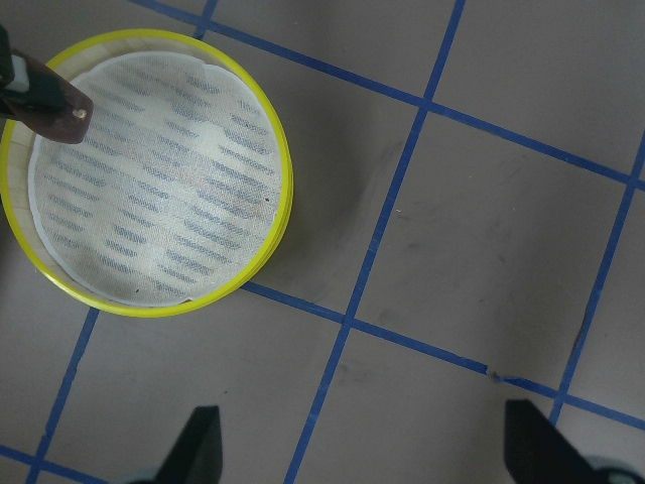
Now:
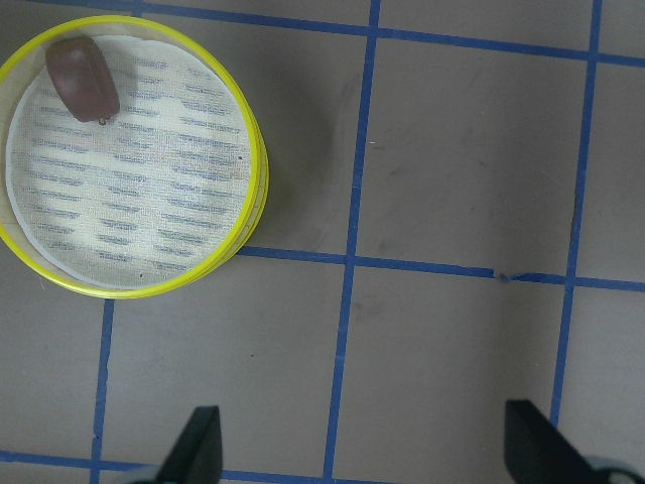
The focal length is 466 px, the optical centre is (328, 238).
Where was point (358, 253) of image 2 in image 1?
[357, 316]
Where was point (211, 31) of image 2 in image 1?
[269, 64]
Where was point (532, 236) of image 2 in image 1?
[533, 343]
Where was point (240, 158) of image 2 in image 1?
[267, 200]
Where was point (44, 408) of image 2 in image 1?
[2, 393]
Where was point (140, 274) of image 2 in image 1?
[137, 290]
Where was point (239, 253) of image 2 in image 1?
[241, 287]
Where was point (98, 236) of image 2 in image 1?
[105, 241]
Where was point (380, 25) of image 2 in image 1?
[434, 100]
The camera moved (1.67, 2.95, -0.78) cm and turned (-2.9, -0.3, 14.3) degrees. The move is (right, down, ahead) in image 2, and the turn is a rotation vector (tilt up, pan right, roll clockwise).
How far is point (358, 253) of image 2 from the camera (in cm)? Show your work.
Same point in image 1: (357, 316)
Lens distortion: small
Without the rotation = (357, 316) rotated by (2.9, 0.3, -14.3) degrees = (375, 282)
Shift in y = 282 − 253 = 29 px
Pixels from centre = 282 − 238 = 44 px
Depth = (focal length × move down − pixels from centre × move ahead) ÷ shift = (466 × 2.95 − 44 × (-0.78)) ÷ 29 = (1374.7 − (-34.32)) ÷ 29 = 1409.02 ÷ 29 = 48.6 cm
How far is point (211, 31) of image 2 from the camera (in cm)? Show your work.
Same point in image 1: (269, 64)
Lens distortion: small
Without the rotation = (269, 64) rotated by (2.9, 0.3, -14.3) degrees = (225, 57)
Shift in y = 57 − 31 = 26 px
Pixels from centre = 57 − 238 = -181 px
Depth = (focal length × move down − pixels from centre × move ahead) ÷ shift = (466 × 2.95 − (-181) × (-0.78)) ÷ 26 = (1374.7 − 141.18) ÷ 26 = 1233.52 ÷ 26 = 47.4 cm
